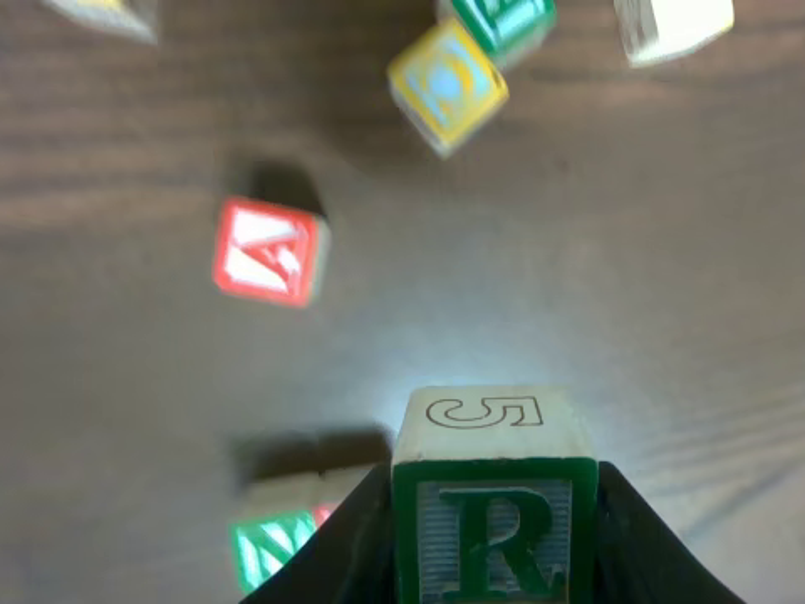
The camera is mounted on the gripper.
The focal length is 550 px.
Input: Planning a pinch grasp: is the yellow-faced cube located at (x=448, y=84) narrower than the 5.3 cm finger gap?
Output: yes
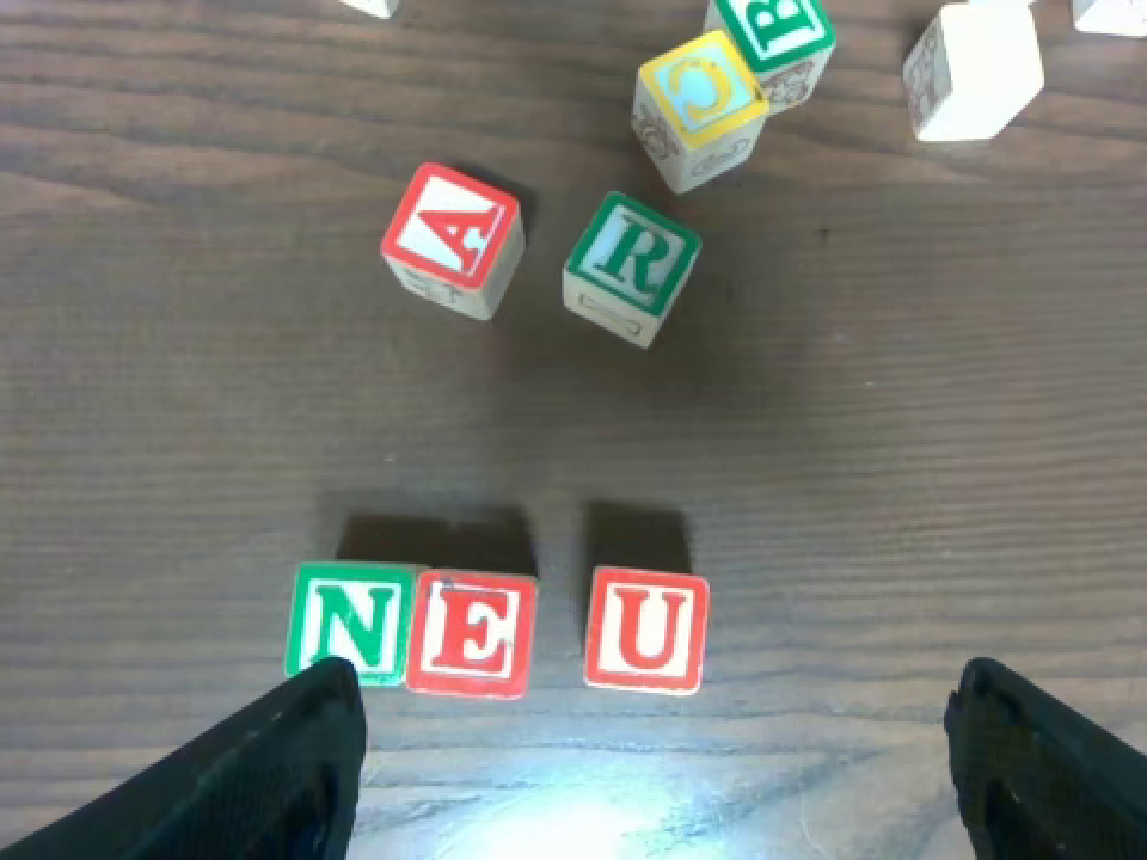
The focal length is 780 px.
Input: Planning a pinch grasp: is the red-drawn cube located at (x=479, y=607) narrower than the 1 cm finger gap?
Output: no
